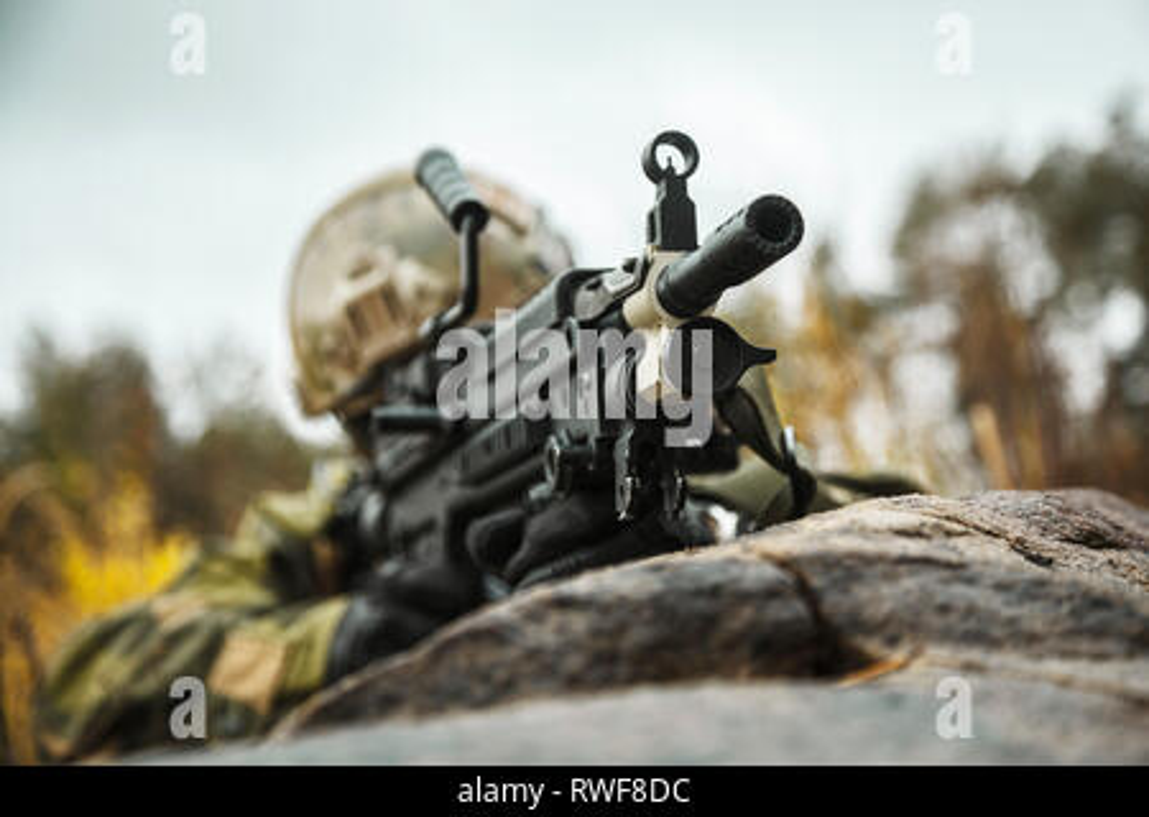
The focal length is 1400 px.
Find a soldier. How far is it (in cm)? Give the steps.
Location: (307, 542)
Endpoints: (85, 757), (568, 251)
Apparent span = sqrt((568 - 85)^2 + (757 - 251)^2) = 700 px
Real span: about 68.6 cm
Distance = focal length * real span / apparent span = 1400 * 68.6 / 700 = 137.2 cm
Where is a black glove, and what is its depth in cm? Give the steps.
Location: (570, 539)
Endpoints: (468, 547), (705, 529)
Apparent span = sqrt((705 - 468)^2 + (547 - 529)^2) = 238 px
Real span: about 16.0 cm
Distance = focal length * real span / apparent span = 1400 * 16.0 / 238 = 94.1 cm
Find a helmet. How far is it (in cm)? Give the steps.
Location: (399, 282)
Endpoints: (292, 343), (532, 205)
Apparent span = sqrt((532 - 292)^2 + (343 - 205)^2) = 277 px
Real span: about 28.8 cm
Distance = focal length * real span / apparent span = 1400 * 28.8 / 277 = 145.6 cm
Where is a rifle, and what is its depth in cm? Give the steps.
Location: (583, 371)
Endpoints: (353, 509), (803, 228)
Apparent span = sqrt((803 - 353)^2 + (509 - 228)^2) = 531 px
Real span: about 35.3 cm
Distance = focal length * real span / apparent span = 1400 * 35.3 / 531 = 93.1 cm
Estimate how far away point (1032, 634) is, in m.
0.71
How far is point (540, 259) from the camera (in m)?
1.47
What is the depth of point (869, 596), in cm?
72.7
